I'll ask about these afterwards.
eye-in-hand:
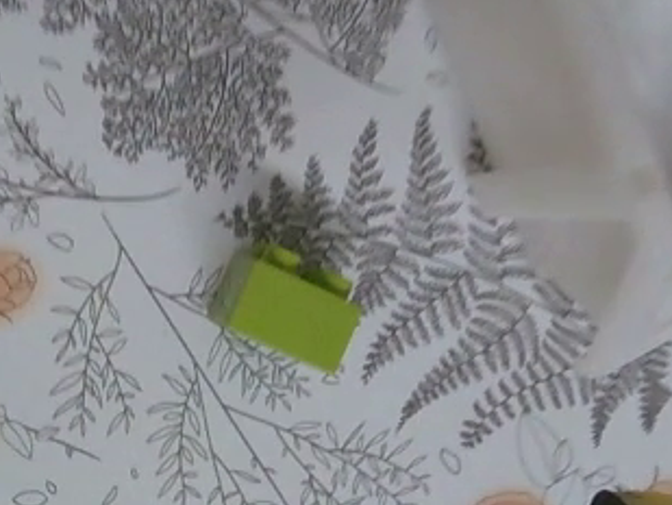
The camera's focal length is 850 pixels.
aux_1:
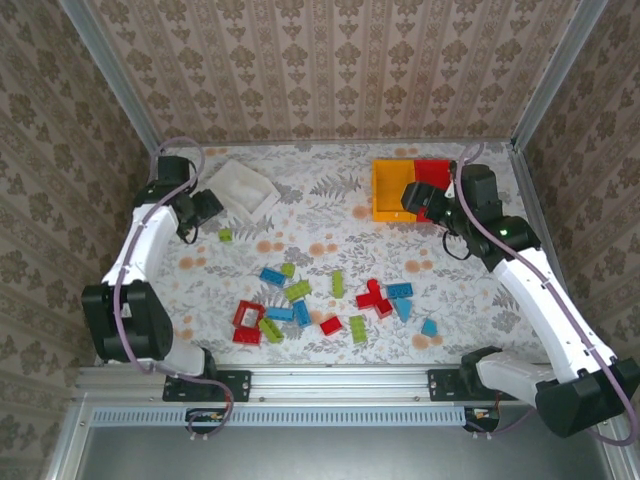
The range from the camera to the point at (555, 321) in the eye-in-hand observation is 27.3 centimetres.
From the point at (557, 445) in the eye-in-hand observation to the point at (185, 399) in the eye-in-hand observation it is 11.9 centimetres.
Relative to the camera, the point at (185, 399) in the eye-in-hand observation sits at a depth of 23.9 centimetres.
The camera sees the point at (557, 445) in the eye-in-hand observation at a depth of 27.5 centimetres.
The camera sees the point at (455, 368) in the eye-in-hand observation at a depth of 26.3 centimetres.
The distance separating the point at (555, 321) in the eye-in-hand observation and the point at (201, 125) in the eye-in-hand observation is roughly 12.6 centimetres.
